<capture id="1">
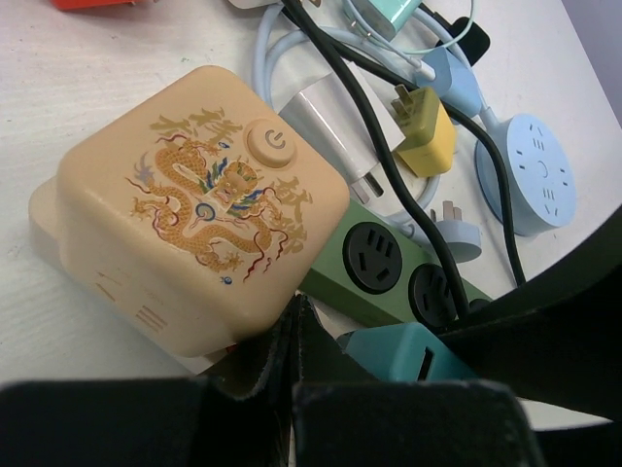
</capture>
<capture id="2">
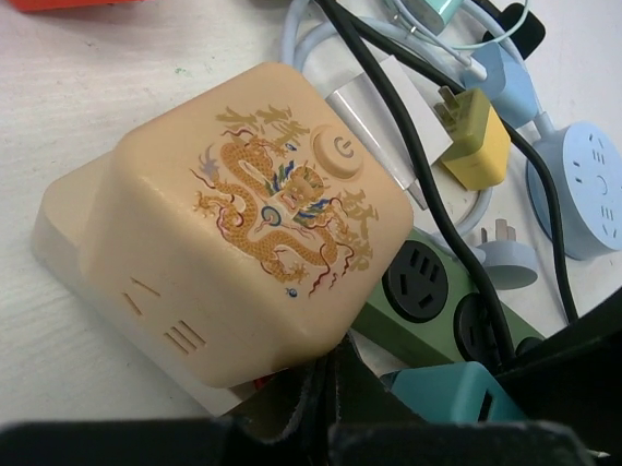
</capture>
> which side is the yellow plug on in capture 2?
right
